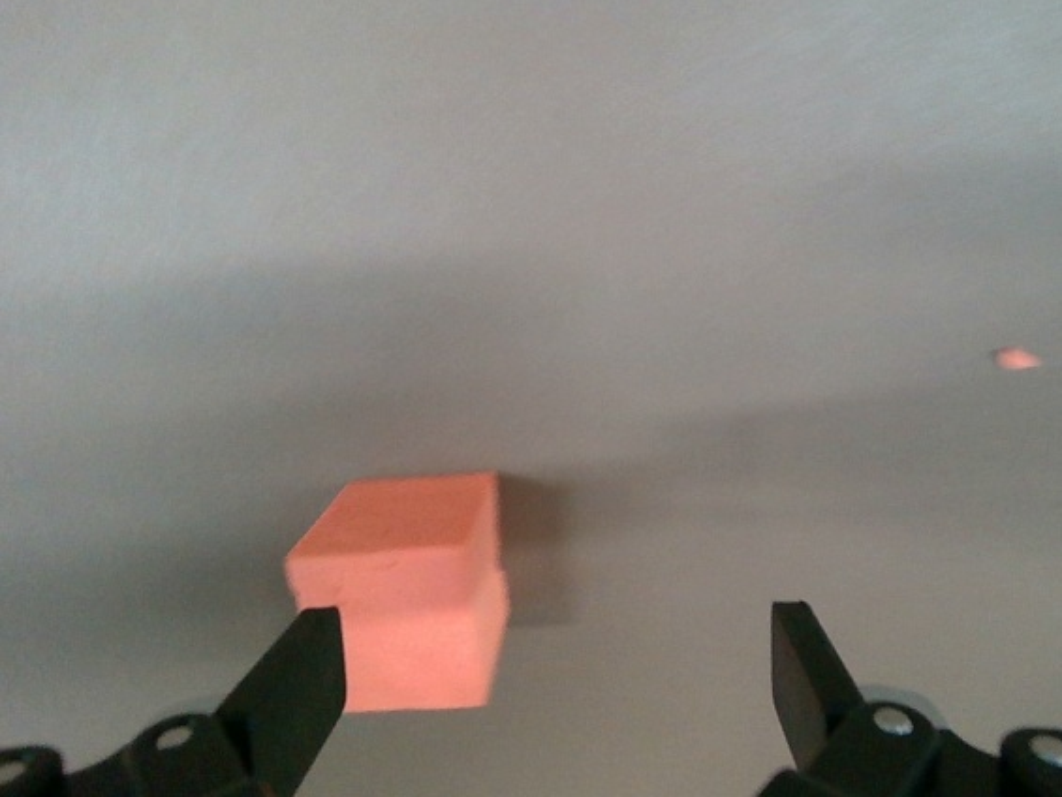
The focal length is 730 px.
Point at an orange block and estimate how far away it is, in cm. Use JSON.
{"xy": [403, 553], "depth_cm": 22.1}
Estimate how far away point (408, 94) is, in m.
0.255
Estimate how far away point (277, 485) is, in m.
0.290
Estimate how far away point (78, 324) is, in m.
0.274
